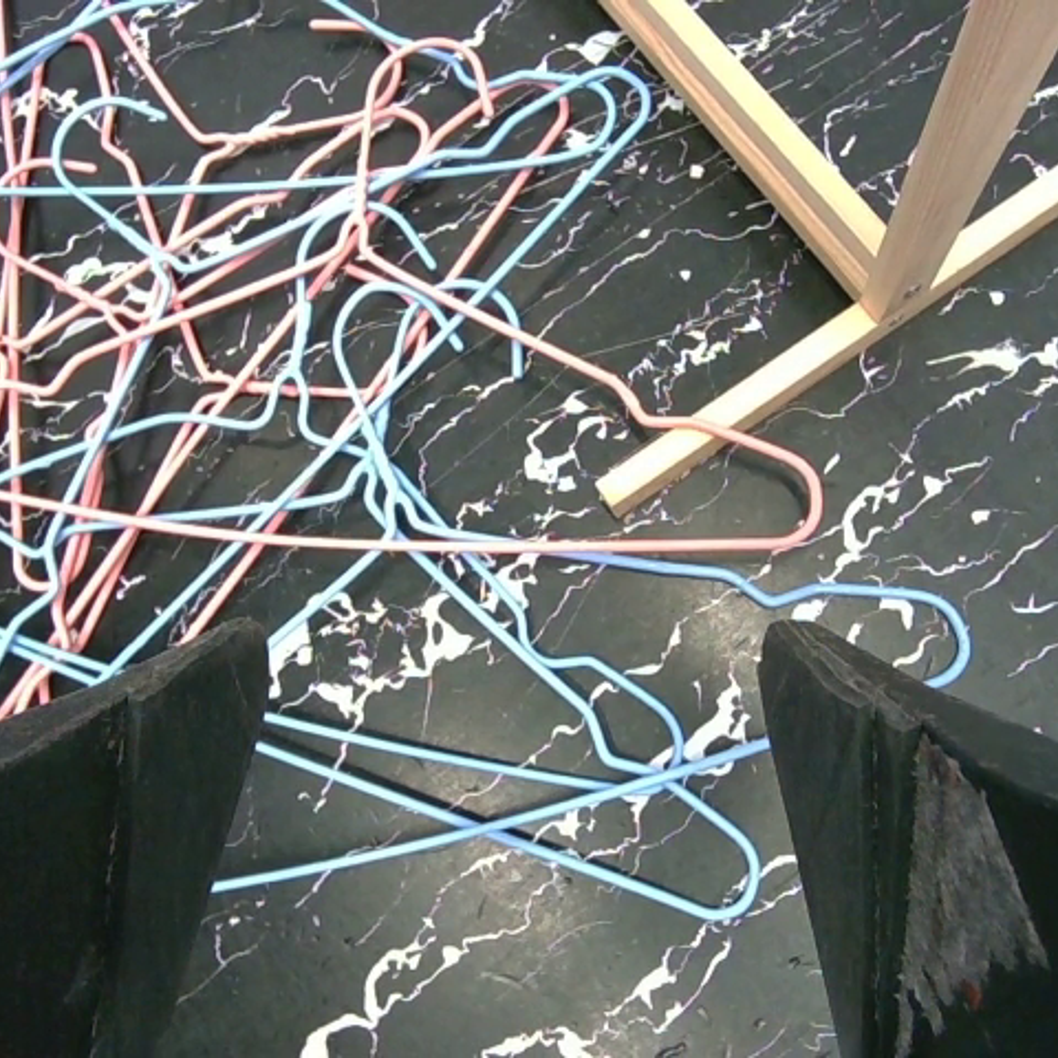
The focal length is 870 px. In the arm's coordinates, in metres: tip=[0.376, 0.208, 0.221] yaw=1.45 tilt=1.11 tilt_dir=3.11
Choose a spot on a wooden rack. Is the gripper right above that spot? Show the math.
Wooden rack: at (900, 265)
Spot straight below the gripper: (622, 689)
Offset right in the picture: about 0.103 m
Offset up in the picture: about 0.134 m
Picture right, in the arm's axes = (cos(yaw), sin(yaw)) = (cos(1.45), sin(1.45)) = (0.121, 0.993)
Picture up, in the arm's axes = (-sin(yaw), cos(yaw)) = (-0.993, 0.121)
Move = offset right * picture right + offset up * picture up = 0.103 * (0.121, 0.993) + 0.134 * (-0.993, 0.121) = (-0.121, 0.118) m
Target = tip + move = (0.376, 0.208) + (-0.121, 0.118) = (0.255, 0.326) m
Distance to move = sqrt((-0.121)^2 + 0.118^2) = 0.169 m
Lined up (within 0.02 m)? 0.169 >= 0.02, so no
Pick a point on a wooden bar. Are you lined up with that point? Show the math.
Wooden bar: at (1008, 42)
Spot straight below the gripper: (622, 689)
Offset right in the picture: about 0.106 m
Offset up in the picture: about 0.133 m
Picture right, in the arm's axes = (cos(yaw), sin(yaw)) = (cos(1.45), sin(1.45)) = (0.121, 0.993)
Picture up, in the arm's axes = (-sin(yaw), cos(yaw)) = (-0.993, 0.121)
Move = offset right * picture right + offset up * picture up = 0.106 * (0.121, 0.993) + 0.133 * (-0.993, 0.121) = (-0.119, 0.121) m
Target = tip + move = (0.376, 0.208) + (-0.119, 0.121) = (0.257, 0.329) m
Distance to move = sqrt((-0.119)^2 + 0.121^2) = 0.170 m
Lined up (within 0.02 m)? 0.170 >= 0.02, so no
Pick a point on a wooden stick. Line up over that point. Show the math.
Wooden stick: at (739, 111)
Spot straight below the gripper: (622, 689)
Offset right in the picture: about 0.056 m
Offset up in the picture: about 0.219 m
Picture right, in the arm's axes = (cos(yaw), sin(yaw)) = (cos(1.45), sin(1.45)) = (0.121, 0.993)
Picture up, in the arm's axes = (-sin(yaw), cos(yaw)) = (-0.993, 0.121)
Move = offset right * picture right + offset up * picture up = 0.056 * (0.121, 0.993) + 0.219 * (-0.993, 0.121) = (-0.211, 0.082) m
Target = tip + move = (0.376, 0.208) + (-0.211, 0.082) = (0.165, 0.290) m
Distance to move = sqrt((-0.211)^2 + 0.082^2) = 0.226 m
Lined up to begin with (within 0.02 m)? 0.226 >= 0.02, so no
